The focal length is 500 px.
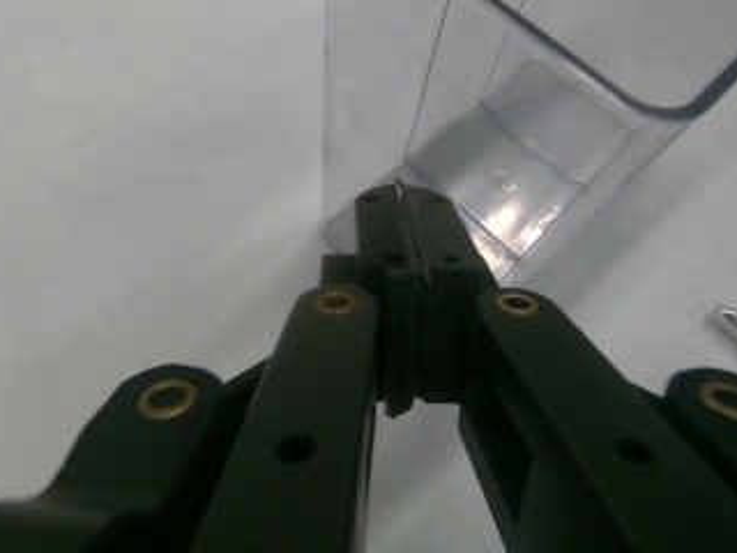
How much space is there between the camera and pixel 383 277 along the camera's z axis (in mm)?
89

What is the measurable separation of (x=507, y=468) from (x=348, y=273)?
4.4 centimetres

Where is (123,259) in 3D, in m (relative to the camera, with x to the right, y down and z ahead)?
(-0.073, -0.005, 0.149)

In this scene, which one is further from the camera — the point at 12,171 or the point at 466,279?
the point at 12,171

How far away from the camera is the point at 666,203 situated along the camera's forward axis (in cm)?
17.9

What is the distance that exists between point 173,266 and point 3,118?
0.083 meters

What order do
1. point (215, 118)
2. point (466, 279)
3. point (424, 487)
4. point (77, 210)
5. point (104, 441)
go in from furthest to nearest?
point (215, 118)
point (77, 210)
point (424, 487)
point (466, 279)
point (104, 441)

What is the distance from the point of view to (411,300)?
89 millimetres

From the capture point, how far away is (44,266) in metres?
0.145

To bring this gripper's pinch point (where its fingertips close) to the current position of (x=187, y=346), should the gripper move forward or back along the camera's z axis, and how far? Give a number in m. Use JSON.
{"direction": "forward", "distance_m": 0.032}

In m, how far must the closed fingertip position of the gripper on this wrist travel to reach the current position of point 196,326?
0.066

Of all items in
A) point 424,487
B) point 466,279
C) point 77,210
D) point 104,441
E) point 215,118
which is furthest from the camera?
point 215,118

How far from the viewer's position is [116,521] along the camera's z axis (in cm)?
4.4

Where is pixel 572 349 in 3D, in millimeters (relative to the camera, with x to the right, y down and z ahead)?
(29, 10, 72)

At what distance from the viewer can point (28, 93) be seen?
0.171 meters

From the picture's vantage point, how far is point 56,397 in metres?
0.130

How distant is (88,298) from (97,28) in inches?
4.38

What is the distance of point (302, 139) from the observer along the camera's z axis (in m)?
0.174

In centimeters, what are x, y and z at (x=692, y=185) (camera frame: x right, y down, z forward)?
(11.9, -3.4, 18.4)

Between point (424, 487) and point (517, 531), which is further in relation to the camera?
point (424, 487)

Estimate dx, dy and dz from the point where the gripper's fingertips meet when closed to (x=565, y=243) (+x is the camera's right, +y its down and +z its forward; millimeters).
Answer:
(62, -7, 60)

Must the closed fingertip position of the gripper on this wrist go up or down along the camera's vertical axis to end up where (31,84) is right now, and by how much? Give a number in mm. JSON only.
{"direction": "up", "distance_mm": 63}

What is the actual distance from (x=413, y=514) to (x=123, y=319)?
96 millimetres

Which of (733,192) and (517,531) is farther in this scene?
(733,192)

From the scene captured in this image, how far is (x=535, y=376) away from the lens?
0.066m

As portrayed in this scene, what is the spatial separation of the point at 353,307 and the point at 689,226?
15.1cm

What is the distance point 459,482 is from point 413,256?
2.84 inches
